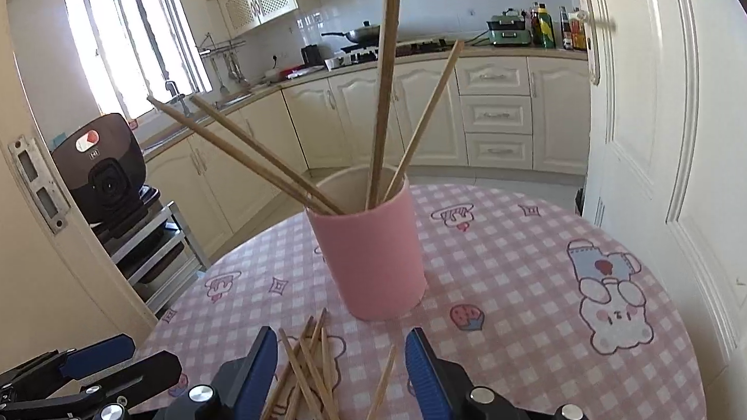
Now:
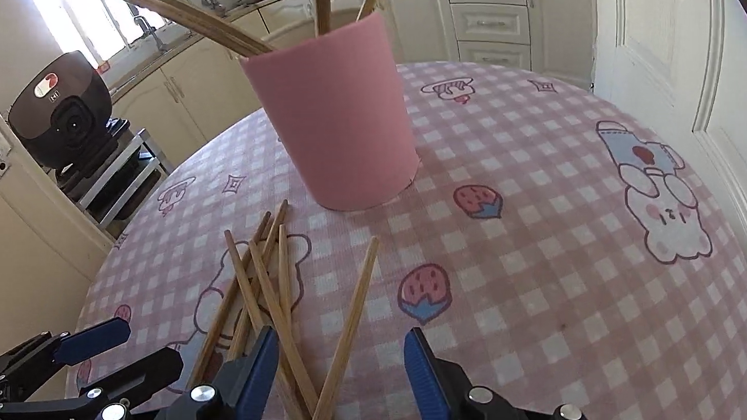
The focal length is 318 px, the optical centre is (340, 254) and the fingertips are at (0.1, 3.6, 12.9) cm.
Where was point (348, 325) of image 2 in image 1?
[376, 401]
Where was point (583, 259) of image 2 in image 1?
[538, 357]
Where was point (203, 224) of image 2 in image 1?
[254, 317]
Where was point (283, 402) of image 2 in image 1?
out of view
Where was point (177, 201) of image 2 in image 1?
[225, 291]
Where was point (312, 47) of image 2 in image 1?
[362, 218]
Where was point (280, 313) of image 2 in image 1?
[325, 392]
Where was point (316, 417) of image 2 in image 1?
out of view
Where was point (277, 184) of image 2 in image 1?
[317, 292]
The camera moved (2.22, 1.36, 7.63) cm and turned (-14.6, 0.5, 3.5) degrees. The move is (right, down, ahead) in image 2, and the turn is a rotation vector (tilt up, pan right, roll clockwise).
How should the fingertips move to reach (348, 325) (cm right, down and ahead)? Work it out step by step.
In image 1: (376, 401)
Lens distortion: too large to triangulate
Estimated depth ≈ 13.9 cm
Right of the camera = (x - centre x) × depth / focal length = (348 - 340) × 13.9 / 318 = 0.3 cm
Down from the camera = (y - centre y) × depth / focal length = (325 - 254) × 13.9 / 318 = 3.1 cm
Offset = (right, down, depth) - fingertips = (0.3, 3.1, 13.9) - (0.1, 3.6, 12.9) = (0.2, -0.5, 1.0) cm
Would the fingertips close on that exact spot? maybe
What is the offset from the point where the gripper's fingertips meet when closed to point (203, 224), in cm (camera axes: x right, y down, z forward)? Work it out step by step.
In image 1: (254, 317)
Lens distortion: too large to triangulate
Estimated depth ≈ 24.0 cm
Right of the camera ≈ -11.0 cm
Down from the camera ≈ -2.4 cm
Offset = (right, down, depth) - fingertips = (-11.0, -2.4, 24.0) - (0.1, 3.6, 12.9) = (-11.1, -6.0, 11.1) cm
Would the fingertips close on that exact spot? no
